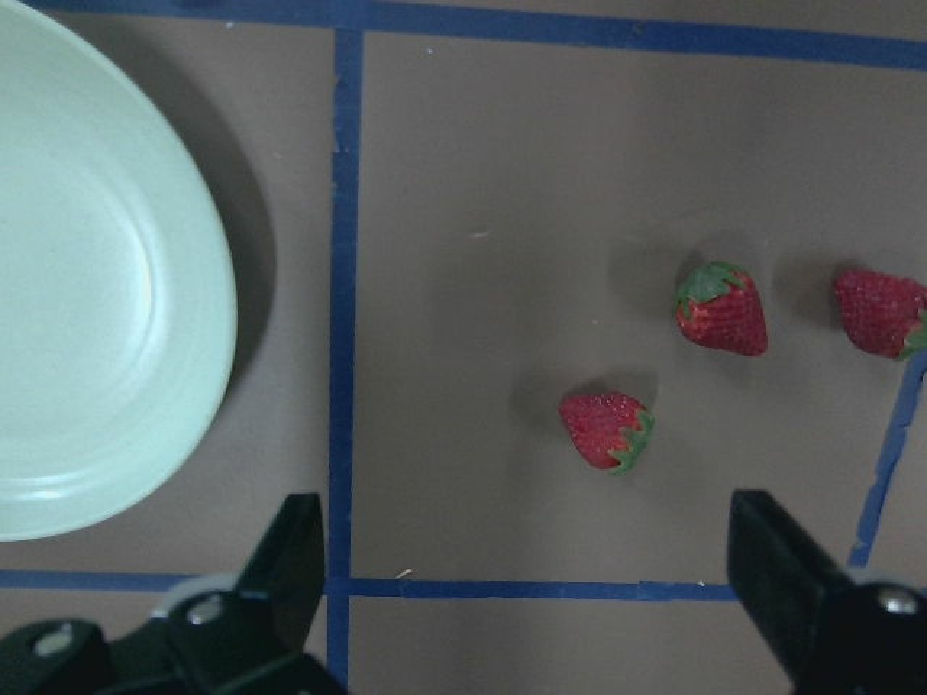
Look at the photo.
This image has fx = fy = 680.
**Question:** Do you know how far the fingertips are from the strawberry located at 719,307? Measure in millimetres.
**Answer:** About 123 mm

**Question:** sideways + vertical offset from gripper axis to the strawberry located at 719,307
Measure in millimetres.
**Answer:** 73 mm right, then 34 mm up

